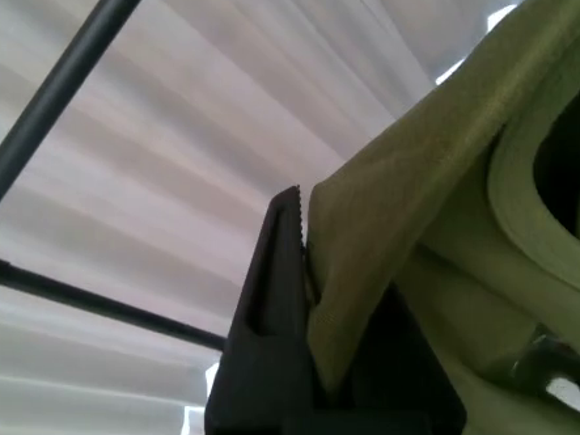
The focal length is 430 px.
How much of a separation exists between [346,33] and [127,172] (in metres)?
0.672

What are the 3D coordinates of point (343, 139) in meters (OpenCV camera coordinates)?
(0.163, -0.241, 1.319)

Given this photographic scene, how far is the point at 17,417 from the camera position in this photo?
1136 millimetres

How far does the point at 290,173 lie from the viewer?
4.186 ft

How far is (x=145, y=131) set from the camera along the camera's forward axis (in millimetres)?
993

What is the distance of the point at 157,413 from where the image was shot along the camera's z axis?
4.700 ft

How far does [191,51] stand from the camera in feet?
3.141

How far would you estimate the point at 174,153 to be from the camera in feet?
3.473

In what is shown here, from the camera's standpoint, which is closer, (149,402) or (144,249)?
(144,249)

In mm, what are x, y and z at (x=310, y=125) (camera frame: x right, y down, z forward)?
(58, -265, 1223)

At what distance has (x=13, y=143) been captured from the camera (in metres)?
0.341

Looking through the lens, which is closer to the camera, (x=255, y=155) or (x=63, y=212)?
(x=63, y=212)

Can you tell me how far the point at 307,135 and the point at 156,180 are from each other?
448mm

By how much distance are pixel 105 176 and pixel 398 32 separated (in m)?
0.882

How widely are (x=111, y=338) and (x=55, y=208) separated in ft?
1.470

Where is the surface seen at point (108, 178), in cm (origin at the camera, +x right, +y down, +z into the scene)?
(-43.8, -9.3, 99.9)

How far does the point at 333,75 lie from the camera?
118.1cm

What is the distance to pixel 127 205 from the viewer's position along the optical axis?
1056 mm

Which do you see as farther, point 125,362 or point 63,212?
point 125,362

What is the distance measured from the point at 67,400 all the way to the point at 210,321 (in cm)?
46.7

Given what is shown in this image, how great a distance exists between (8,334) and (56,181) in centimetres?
42.8
